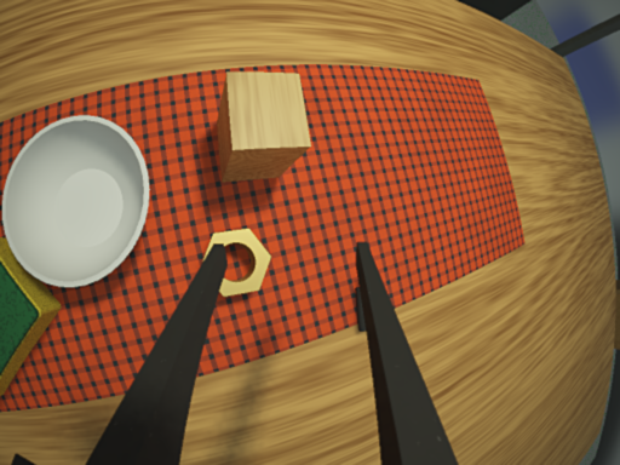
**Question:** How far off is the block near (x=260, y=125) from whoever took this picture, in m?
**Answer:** 0.153 m, roughly.

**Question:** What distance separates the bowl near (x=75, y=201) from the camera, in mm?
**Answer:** I'd estimate 165 mm.

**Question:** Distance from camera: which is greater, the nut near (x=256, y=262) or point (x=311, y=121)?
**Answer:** Point (x=311, y=121) sits farther back.

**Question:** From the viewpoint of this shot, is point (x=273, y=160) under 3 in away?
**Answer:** nope

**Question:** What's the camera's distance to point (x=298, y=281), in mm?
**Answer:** That's 219 mm.

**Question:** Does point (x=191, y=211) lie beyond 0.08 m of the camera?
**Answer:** yep

